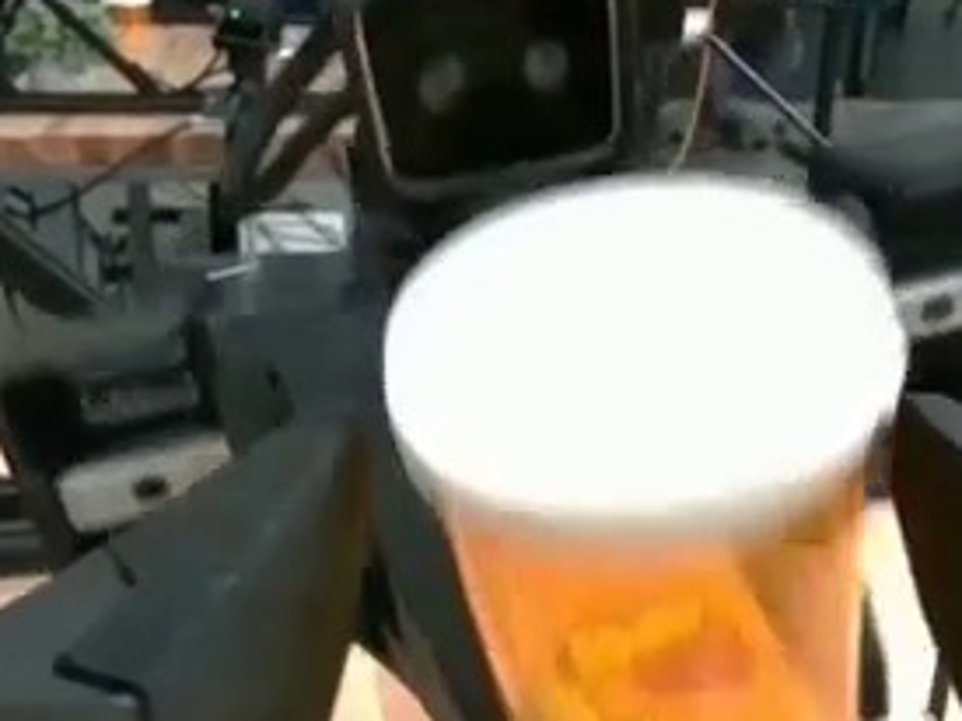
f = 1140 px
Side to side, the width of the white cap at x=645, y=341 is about 4.4 cm.
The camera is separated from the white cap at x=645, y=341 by 9.7 cm.
